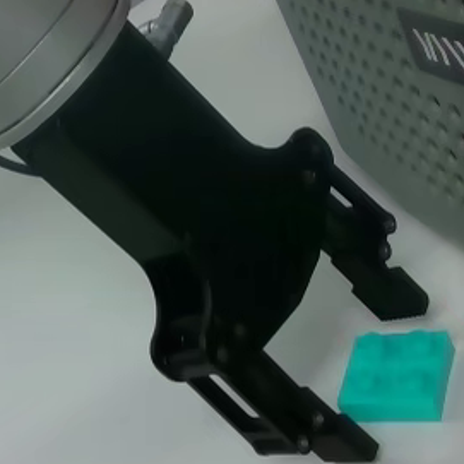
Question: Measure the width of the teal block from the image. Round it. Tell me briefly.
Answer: A gripper closing on the teal block needs an opening of about 3 centimeters.

